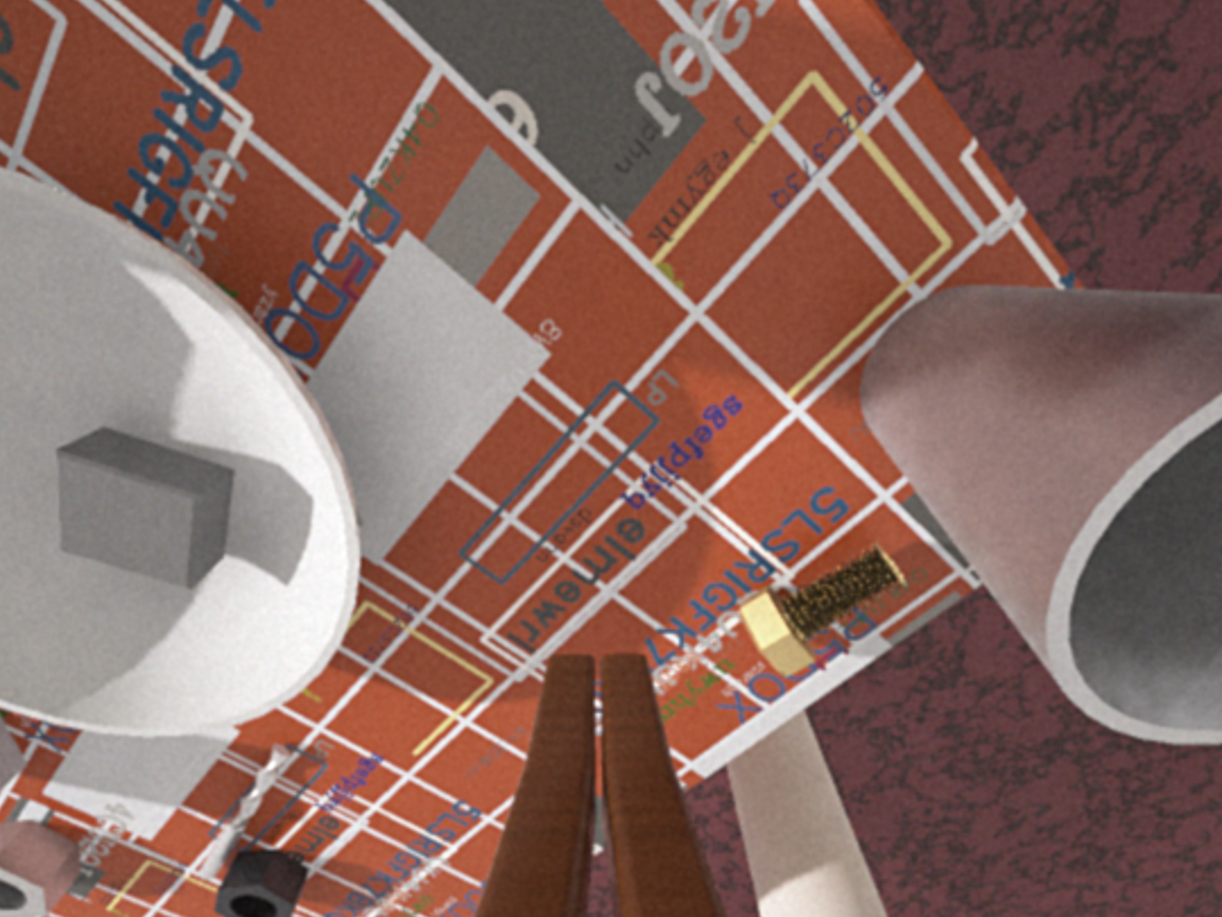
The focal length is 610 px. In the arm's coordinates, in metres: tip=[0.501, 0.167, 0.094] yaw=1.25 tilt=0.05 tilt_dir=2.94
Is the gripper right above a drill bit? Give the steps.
Drill bit: pixel (243, 816)
Going straight down, the gripper lands at: (597, 469)
Gap right in the picture ≈ -0.148 m
Gap up in the picture ≈ -0.151 m
Picture right, in the arm's axes = (cos(yaw), sin(yaw)) = (cos(1.25), sin(1.25)) = (0.315, 0.949)
Picture up, in the arm's axes = (-sin(yaw), cos(yaw)) = (-0.949, 0.315)
Move = gap right * picture right + gap up * picture up = -0.148 * (0.315, 0.949) + (-0.151) * (-0.949, 0.315) = (0.097, -0.188) m
Goal = tip + move = (0.501, 0.167) + (0.097, -0.188) = (0.598, -0.021) m
Length of the move = sqrt(0.097^2 + (-0.188)^2) = 0.212 m
Lined up (within 0.02 m)? 0.212 >= 0.02, so no
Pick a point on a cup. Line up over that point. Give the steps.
Cup: pixel (1073, 442)
Going straight down, the gripper lands at: (597, 469)
Gap right in the picture ≈ 0.068 m
Gap up in the picture ≈ 0.040 m
Picture right, in the arm's axes = (cos(yaw), sin(yaw)) = (cos(1.25), sin(1.25)) = (0.315, 0.949)
Picture up, in the arm's axes = (-sin(yaw), cos(yaw)) = (-0.949, 0.315)
Move = gap right * picture right + gap up * picture up = 0.068 * (0.315, 0.949) + 0.040 * (-0.949, 0.315) = (-0.017, 0.077) m
Goal = tip + move = (0.501, 0.167) + (-0.017, 0.077) = (0.484, 0.244) m
Length of the move = sqrt((-0.017)^2 + 0.077^2) = 0.079 m
Lined up already (within 0.02 m)? 0.079 >= 0.02, so no
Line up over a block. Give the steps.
Block: pixel (143, 506)
Going straight down, the gripper lands at: (597, 469)
Gap right in the picture ≈ -0.122 m
Gap up in the picture ≈ 0.000 m
Picture right, in the arm's axes = (cos(yaw), sin(yaw)) = (cos(1.25), sin(1.25)) = (0.315, 0.949)
Picture up, in the arm's axes = (-sin(yaw), cos(yaw)) = (-0.949, 0.315)
Move = gap right * picture right + gap up * picture up = -0.122 * (0.315, 0.949) + 0.000 * (-0.949, 0.315) = (-0.038, -0.116) m
Goal = tip + move = (0.501, 0.167) + (-0.038, -0.116) = (0.463, 0.051) m
Length of the move = sqrt((-0.038)^2 + (-0.116)^2) = 0.122 m
Lined up already (within 0.02 m)? 0.122 >= 0.02, so no
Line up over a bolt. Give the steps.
Bolt: pixel (813, 610)
Going straight down, the gripper lands at: (597, 469)
Gap right in the picture ≈ 0.065 m
Gap up in the picture ≈ -0.040 m
Picture right, in the arm's axes = (cos(yaw), sin(yaw)) = (cos(1.25), sin(1.25)) = (0.315, 0.949)
Picture up, in the arm's axes = (-sin(yaw), cos(yaw)) = (-0.949, 0.315)
Move = gap right * picture right + gap up * picture up = 0.065 * (0.315, 0.949) + (-0.040) * (-0.949, 0.315) = (0.058, 0.049) m
Goal = tip + move = (0.501, 0.167) + (0.058, 0.049) = (0.559, 0.216) m
Length of the move = sqrt(0.058^2 + 0.049^2) = 0.076 m
Lined up already (within 0.02 m)? 0.076 >= 0.02, so no
